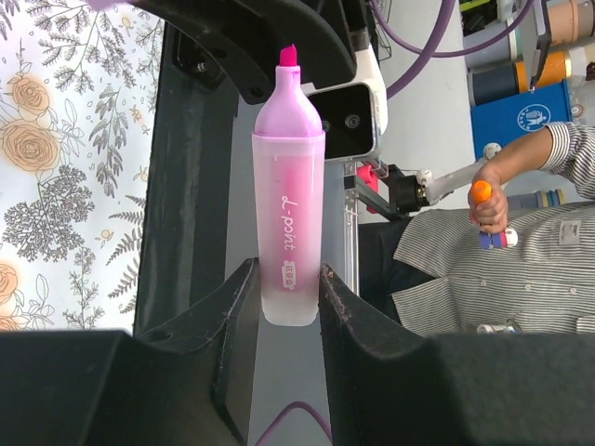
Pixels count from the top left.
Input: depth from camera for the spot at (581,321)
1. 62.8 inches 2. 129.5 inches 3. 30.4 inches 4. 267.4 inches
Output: 3. 30.4 inches
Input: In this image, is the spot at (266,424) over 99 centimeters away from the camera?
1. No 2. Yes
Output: 1. No
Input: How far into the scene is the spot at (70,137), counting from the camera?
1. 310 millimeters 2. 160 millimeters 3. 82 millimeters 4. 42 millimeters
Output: 1. 310 millimeters
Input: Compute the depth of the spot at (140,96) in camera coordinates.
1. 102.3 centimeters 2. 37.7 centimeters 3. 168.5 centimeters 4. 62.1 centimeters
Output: 2. 37.7 centimeters
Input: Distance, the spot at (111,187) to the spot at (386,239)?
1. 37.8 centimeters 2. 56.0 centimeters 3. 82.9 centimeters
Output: 3. 82.9 centimeters
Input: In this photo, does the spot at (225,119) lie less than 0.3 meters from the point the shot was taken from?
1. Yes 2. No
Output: 2. No
